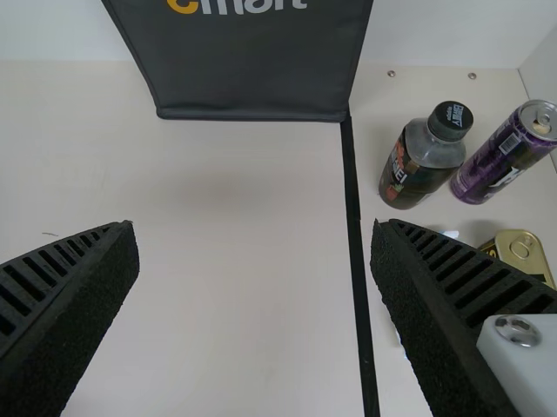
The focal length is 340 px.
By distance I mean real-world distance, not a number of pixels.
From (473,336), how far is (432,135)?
334mm

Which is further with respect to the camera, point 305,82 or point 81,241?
point 305,82

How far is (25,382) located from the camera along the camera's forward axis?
61 mm

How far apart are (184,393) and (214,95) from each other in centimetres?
39.6

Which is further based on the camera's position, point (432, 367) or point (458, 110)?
point (458, 110)

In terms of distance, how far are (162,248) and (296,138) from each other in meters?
0.256

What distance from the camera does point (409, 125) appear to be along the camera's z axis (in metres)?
0.387

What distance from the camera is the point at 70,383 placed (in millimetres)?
74

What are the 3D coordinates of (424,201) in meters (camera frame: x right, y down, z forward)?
(0.209, -0.010, 0.492)

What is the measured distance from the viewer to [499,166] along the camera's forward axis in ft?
1.348

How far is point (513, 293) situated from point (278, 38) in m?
0.405

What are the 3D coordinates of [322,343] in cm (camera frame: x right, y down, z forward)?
(5.2, 16.3, 40.8)

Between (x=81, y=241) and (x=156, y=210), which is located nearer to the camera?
(x=81, y=241)

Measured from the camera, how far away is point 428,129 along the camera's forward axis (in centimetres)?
36.0

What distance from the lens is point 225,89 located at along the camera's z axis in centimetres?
49.1

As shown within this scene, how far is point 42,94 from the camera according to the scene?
1.835ft

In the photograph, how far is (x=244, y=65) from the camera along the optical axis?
44.9cm

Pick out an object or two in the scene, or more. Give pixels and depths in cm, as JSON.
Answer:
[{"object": "black strip", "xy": [357, 252], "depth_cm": 45.8}, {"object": "purple can", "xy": [505, 152], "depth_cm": 39.4}, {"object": "bottle", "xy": [424, 156], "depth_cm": 37.4}, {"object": "tin", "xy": [520, 252], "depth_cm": 42.1}]
